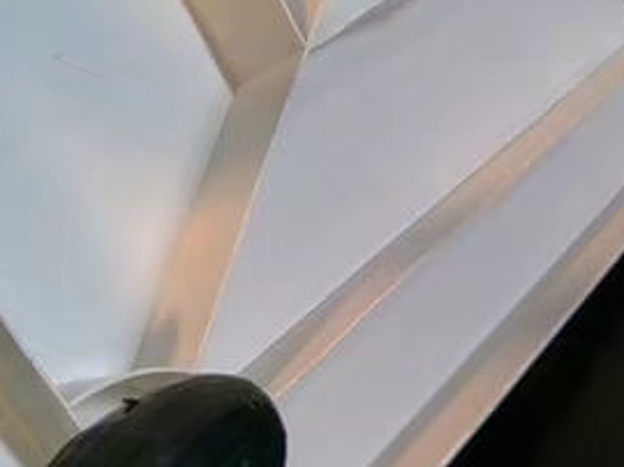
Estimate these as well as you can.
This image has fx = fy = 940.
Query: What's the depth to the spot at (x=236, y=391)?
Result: 9.6 cm
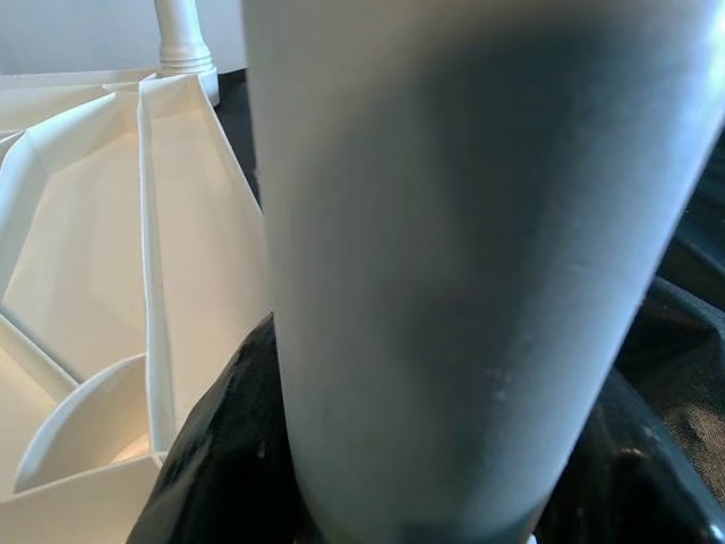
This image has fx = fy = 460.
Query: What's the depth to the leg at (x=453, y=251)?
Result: 4.9 cm
